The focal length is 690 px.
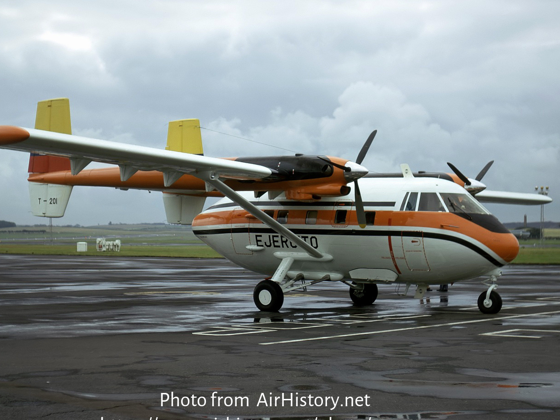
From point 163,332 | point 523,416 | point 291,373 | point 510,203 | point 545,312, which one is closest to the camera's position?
point 523,416

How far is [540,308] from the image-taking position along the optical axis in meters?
19.3

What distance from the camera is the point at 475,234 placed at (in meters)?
17.3

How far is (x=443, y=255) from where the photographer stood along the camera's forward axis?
1751cm

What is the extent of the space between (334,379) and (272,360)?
1.79 metres

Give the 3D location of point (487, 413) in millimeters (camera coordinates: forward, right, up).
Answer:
(7386, 2190, -2150)

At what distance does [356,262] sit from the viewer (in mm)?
18889

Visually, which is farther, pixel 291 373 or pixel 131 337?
pixel 131 337

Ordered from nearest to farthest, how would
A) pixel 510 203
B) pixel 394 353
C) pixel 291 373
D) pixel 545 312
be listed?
pixel 291 373, pixel 394 353, pixel 545 312, pixel 510 203

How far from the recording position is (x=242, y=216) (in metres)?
20.5

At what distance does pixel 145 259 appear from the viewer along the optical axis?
2069 inches

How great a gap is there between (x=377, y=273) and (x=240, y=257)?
4396 mm

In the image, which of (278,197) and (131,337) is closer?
(131,337)

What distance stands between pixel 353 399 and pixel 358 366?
91.1 inches

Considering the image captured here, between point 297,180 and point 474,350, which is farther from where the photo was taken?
point 297,180

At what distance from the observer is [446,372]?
9850mm

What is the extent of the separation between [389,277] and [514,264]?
30181mm

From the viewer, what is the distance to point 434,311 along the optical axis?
62.9ft

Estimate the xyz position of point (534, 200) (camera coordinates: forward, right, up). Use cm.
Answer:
(2686, 974, 38)

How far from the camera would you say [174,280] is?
30968mm

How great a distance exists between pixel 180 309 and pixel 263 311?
2.40 m

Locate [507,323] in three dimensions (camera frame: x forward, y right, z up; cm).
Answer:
(1605, 523, -259)

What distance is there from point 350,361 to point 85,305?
11.7 metres
